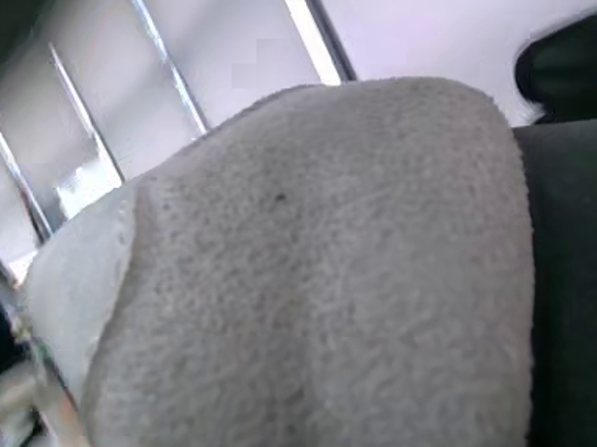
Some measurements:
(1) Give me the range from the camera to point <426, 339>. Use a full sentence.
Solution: Along the camera's viewing axis, point <426, 339> is 7.3 centimetres out.
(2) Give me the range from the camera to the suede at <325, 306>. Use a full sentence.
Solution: Along the camera's viewing axis, the suede at <325, 306> is 7.8 centimetres out.
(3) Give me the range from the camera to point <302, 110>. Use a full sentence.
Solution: Along the camera's viewing axis, point <302, 110> is 9.6 centimetres out.
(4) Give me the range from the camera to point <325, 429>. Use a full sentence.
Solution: Along the camera's viewing axis, point <325, 429> is 7.3 centimetres out.
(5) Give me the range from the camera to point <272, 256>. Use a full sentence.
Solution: Along the camera's viewing axis, point <272, 256> is 8.3 centimetres out.
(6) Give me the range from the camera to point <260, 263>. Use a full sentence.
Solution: Along the camera's viewing axis, point <260, 263> is 8.3 centimetres out.
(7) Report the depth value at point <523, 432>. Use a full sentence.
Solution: The z-distance from the camera to point <523, 432> is 7.1 centimetres.
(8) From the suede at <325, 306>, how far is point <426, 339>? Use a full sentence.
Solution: The real-world distance between the suede at <325, 306> and point <426, 339> is approximately 1.3 centimetres.
